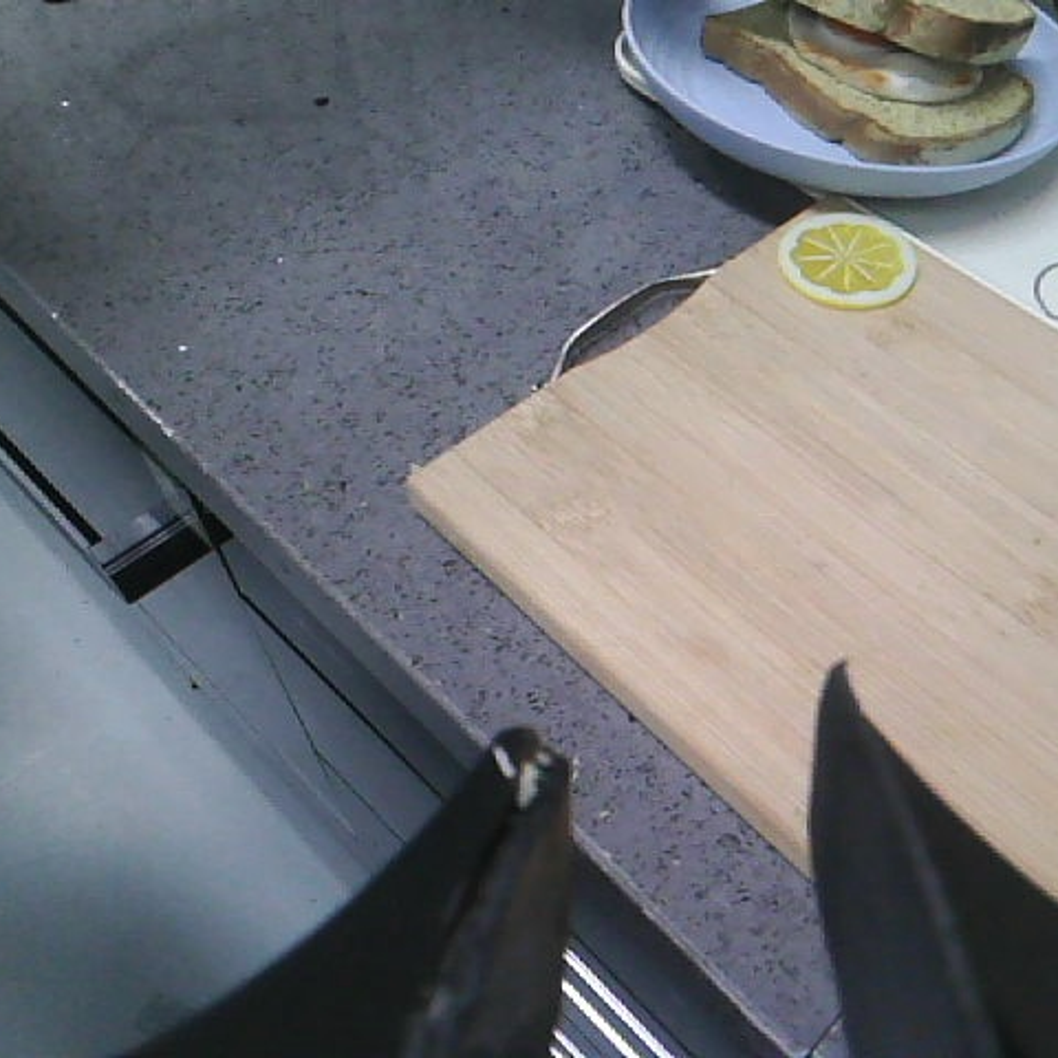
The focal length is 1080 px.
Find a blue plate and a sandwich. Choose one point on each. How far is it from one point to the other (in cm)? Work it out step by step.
Blue plate: pixel (693, 82), depth ~ 53.5 cm
Sandwich: pixel (907, 82), depth ~ 49.2 cm
Offset in the image plane ~ 9.7 cm
Depth offset = 53.5 - 49.2 = 4.3 cm
Distance = sqrt(offset in the image plane**2 + depth offset**2) = sqrt(9.7**2 + 4.3**2) = 10.6 cm
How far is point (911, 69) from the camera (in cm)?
49.2
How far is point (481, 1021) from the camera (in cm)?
7.6
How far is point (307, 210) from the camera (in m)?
0.484
